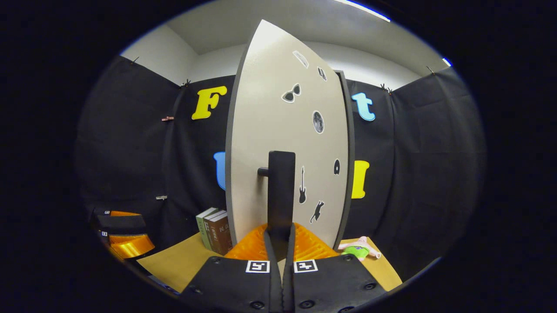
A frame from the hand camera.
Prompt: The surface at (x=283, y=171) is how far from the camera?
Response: ~0.124 meters

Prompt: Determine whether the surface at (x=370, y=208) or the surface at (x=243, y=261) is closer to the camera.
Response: the surface at (x=243, y=261)

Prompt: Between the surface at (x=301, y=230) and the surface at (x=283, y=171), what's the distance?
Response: ~0.068 meters

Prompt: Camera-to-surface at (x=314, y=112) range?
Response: ~0.232 meters

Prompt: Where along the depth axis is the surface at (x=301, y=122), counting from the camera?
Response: ~0.205 meters

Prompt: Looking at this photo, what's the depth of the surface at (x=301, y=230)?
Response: ~0.118 meters

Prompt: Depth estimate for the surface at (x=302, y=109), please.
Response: ~0.208 meters

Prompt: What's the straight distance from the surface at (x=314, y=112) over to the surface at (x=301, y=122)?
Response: ~0.051 meters

